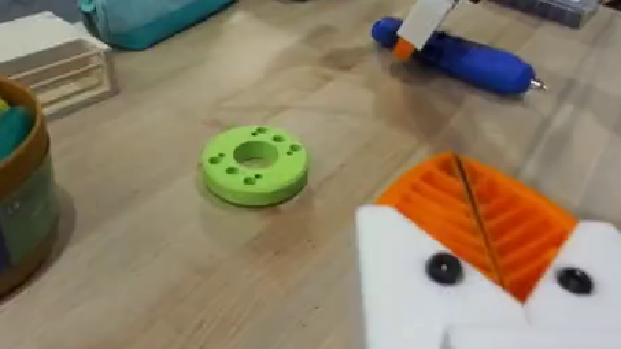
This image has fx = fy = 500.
Q1. What is the depth value of pixel (583, 19)?
A1. Around 74.1 centimetres

Q2. Give me the depth of pixel (614, 43).
A2. Around 70.8 centimetres

Q3. Tell me the distance from the viewpoint to pixel (535, 60).
A3. Around 64.3 centimetres

Q4. How far off is pixel (321, 244) from whoever took this picture?
A4. Around 37.7 centimetres

Q5. Is it pixel (88, 293) or pixel (499, 69) that's farther from the camera?
A5. Pixel (499, 69)

Q6. Report the depth value at pixel (259, 271).
A6. Around 35.3 centimetres

Q7. How much distance lies between pixel (614, 43) and pixel (535, 60), point to point?
A7. Around 16.9 centimetres

